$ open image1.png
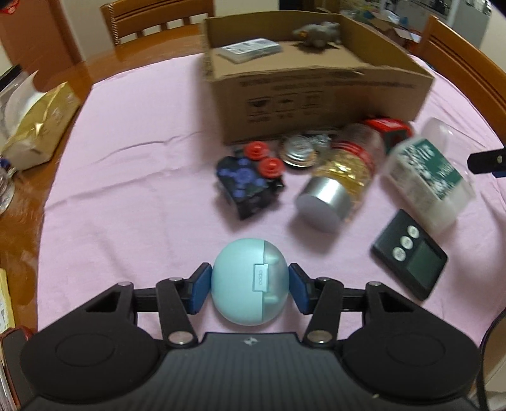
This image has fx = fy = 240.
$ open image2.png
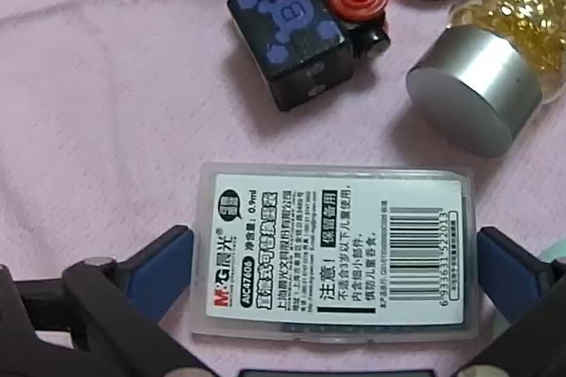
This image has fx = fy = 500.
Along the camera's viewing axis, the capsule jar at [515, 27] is fourteen centimetres out.
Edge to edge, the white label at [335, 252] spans four centimetres.
